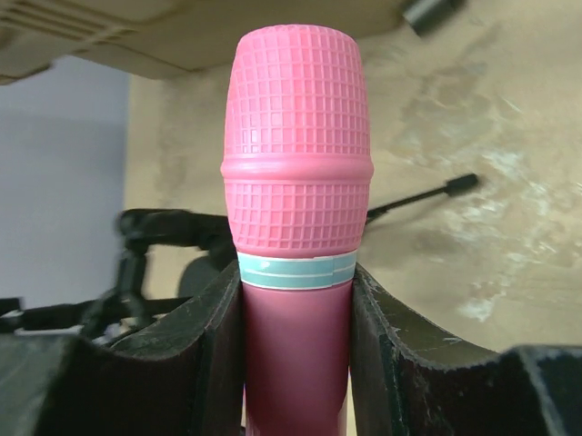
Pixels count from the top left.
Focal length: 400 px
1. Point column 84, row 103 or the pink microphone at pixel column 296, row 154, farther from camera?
Point column 84, row 103.
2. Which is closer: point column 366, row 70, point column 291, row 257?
Point column 291, row 257.
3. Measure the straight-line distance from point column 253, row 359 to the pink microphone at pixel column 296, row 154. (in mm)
59 mm.
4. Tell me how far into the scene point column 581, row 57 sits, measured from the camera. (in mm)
235 mm.
